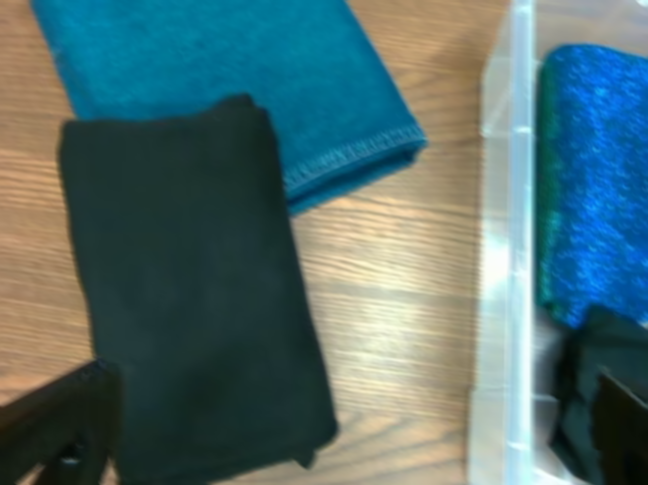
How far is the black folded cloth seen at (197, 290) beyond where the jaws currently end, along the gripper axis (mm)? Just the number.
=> 180
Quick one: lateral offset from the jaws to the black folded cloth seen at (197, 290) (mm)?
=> left 98
